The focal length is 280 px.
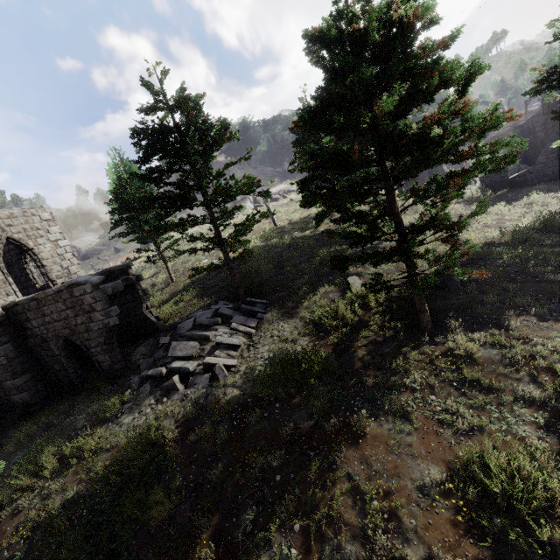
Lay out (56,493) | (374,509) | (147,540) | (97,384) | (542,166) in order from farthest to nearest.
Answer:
(542,166) → (97,384) → (56,493) → (147,540) → (374,509)

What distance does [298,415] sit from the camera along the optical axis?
780 cm

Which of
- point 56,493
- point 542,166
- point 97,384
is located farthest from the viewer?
point 542,166

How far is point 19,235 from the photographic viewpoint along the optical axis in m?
15.0

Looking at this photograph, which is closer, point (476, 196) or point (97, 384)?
point (97, 384)

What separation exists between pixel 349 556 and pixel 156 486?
17.1ft

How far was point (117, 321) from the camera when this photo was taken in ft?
40.5

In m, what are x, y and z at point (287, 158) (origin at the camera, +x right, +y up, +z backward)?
(1.90, 30.89, -71.38)

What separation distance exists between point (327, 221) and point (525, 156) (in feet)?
73.6

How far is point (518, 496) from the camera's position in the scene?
185 inches

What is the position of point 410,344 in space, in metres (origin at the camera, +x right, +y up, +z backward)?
(4.09, -2.01, -8.76)

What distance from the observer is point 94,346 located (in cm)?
1305

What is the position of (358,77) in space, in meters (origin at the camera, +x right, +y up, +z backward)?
(1.62, 4.20, -5.81)

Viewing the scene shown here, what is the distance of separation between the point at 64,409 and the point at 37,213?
435 inches

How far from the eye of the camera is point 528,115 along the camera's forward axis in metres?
38.9

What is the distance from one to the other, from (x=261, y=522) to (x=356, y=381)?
3.95 metres

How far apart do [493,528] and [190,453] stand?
699 centimetres

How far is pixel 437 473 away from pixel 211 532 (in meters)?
4.73

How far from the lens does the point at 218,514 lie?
6.15 m

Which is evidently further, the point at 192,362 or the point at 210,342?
the point at 210,342

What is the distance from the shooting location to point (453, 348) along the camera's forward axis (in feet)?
26.1

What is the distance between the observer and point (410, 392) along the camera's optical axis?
285 inches

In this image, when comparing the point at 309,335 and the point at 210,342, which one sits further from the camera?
the point at 210,342
